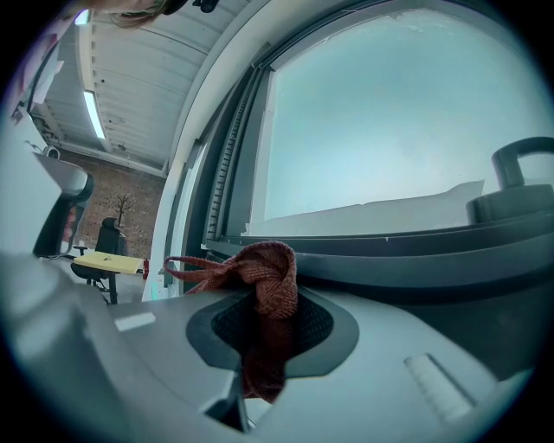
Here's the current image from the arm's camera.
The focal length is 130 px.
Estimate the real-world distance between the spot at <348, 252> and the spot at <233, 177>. 0.266 meters
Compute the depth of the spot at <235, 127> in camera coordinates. 0.293 meters
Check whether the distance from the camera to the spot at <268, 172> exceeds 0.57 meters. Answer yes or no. No
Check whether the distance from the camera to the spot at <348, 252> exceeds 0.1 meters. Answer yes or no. No
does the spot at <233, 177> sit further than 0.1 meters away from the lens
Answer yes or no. Yes
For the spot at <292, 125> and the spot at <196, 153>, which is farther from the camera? The spot at <196, 153>
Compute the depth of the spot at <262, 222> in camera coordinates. 0.257 meters
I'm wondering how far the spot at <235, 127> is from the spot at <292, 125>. 0.149 meters
